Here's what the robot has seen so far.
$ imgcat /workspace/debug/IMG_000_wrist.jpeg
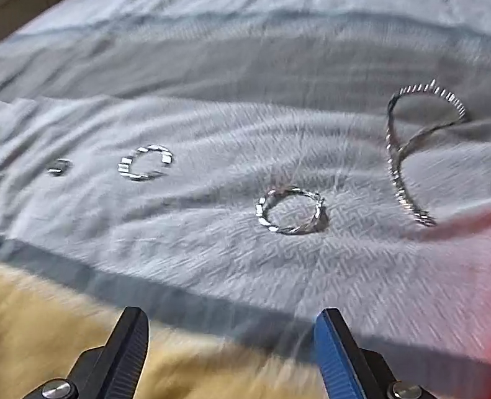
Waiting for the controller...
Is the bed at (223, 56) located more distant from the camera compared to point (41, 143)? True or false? true
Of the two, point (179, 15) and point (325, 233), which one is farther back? point (179, 15)
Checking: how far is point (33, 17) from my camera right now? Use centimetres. 134.4
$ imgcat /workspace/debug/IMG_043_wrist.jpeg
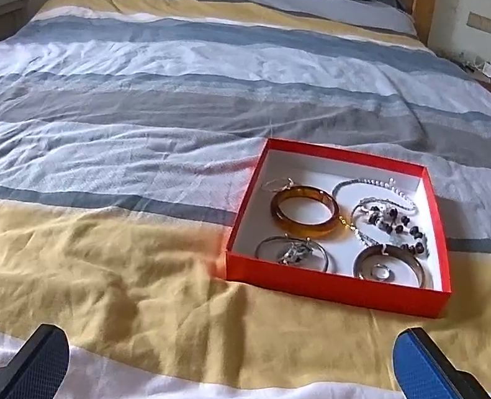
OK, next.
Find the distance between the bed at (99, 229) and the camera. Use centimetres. 36.1
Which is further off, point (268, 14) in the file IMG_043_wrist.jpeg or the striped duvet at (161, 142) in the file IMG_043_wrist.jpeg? point (268, 14) in the file IMG_043_wrist.jpeg
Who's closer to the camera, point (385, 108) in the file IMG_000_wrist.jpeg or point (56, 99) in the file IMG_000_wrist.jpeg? point (385, 108) in the file IMG_000_wrist.jpeg
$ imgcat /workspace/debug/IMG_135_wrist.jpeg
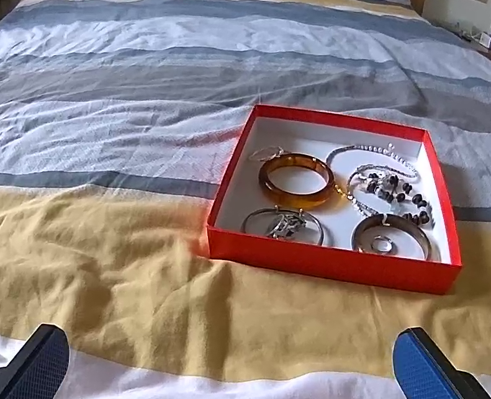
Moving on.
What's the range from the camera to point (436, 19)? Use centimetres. 175.1
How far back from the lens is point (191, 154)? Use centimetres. 41.4
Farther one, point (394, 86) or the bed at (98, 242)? point (394, 86)
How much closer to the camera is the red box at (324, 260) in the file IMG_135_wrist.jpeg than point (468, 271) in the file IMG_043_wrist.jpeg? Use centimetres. 7.4
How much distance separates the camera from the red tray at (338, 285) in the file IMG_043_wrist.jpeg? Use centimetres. 31.0
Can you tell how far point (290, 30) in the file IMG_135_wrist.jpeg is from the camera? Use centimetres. 87.4
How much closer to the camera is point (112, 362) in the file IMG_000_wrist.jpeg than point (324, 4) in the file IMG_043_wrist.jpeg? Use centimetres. 144.1
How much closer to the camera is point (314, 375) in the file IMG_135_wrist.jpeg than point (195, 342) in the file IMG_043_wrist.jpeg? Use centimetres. 5.8
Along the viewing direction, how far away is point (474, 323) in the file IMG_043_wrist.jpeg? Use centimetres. 30.1
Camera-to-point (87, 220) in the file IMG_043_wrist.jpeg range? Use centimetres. 37.0
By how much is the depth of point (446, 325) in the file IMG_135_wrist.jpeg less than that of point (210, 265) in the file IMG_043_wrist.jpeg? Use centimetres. 8.9
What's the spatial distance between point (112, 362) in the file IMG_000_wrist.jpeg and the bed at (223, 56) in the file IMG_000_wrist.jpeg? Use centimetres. 37.6
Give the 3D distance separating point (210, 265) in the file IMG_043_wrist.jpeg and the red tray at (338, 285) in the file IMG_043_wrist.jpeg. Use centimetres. 11.5
